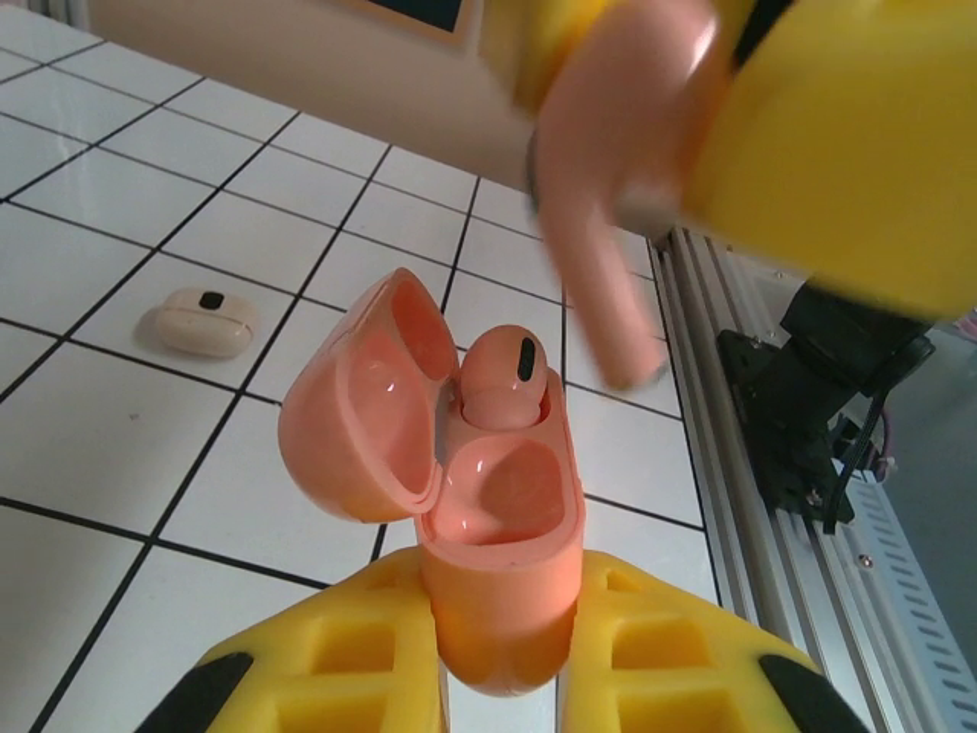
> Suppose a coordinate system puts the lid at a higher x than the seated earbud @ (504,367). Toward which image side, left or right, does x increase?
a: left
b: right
a
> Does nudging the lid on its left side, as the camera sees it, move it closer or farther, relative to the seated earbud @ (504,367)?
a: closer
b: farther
a
